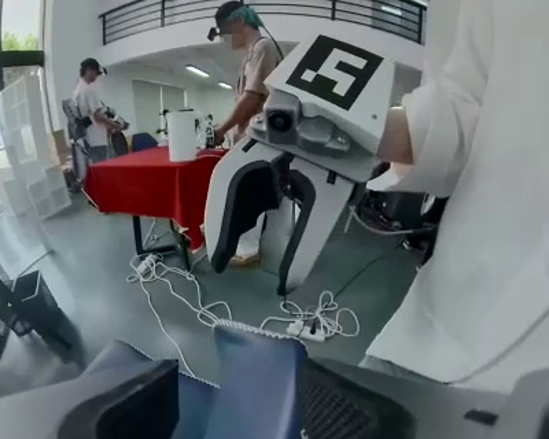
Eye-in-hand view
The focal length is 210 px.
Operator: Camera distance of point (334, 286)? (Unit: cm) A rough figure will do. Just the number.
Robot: 143
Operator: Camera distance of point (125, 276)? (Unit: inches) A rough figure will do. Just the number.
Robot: 47
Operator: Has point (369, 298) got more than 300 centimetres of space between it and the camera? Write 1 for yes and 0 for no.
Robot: 0
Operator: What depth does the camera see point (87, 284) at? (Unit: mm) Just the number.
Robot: 1051
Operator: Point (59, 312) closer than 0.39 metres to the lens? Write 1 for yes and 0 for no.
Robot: 0
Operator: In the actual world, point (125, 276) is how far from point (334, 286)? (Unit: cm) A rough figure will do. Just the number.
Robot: 152
